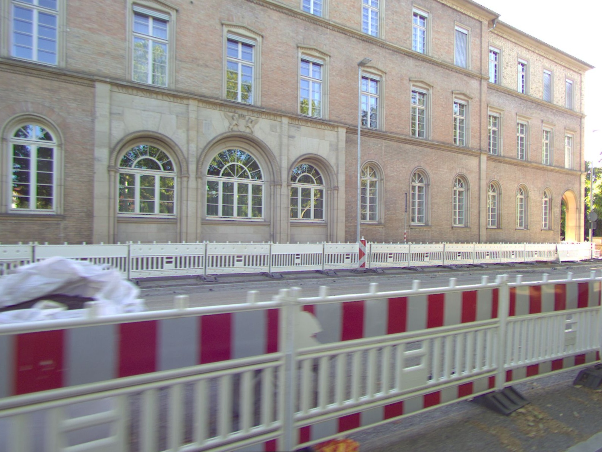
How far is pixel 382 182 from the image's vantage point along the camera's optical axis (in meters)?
17.8

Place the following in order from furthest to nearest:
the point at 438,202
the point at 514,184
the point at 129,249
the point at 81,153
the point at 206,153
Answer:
1. the point at 514,184
2. the point at 438,202
3. the point at 206,153
4. the point at 81,153
5. the point at 129,249

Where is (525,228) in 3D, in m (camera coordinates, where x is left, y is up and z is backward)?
(-14.70, -0.14, -24.94)

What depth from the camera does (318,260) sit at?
13.3 metres

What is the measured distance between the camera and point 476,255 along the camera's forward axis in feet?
59.9

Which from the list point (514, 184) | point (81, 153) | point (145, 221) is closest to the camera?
point (81, 153)

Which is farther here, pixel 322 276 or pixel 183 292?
pixel 322 276

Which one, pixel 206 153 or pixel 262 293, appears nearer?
pixel 262 293

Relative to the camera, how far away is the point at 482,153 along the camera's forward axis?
21.7m

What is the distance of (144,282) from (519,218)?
2416 cm

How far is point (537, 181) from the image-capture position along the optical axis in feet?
84.1

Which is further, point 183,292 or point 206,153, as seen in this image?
point 206,153

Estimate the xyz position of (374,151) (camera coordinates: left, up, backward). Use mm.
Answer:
(-3413, 3362, -17512)

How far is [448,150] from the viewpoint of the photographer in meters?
20.3

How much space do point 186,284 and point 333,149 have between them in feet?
29.7

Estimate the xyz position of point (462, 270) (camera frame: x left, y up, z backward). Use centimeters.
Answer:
(-695, -184, -1629)

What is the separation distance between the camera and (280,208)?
48.5 ft

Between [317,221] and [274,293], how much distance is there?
7518 millimetres

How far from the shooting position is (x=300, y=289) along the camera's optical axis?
976 centimetres

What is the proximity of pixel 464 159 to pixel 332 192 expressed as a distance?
30.8ft

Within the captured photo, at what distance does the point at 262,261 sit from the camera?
14.8 metres

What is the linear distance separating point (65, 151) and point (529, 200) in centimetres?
2651

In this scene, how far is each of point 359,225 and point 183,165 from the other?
326 inches
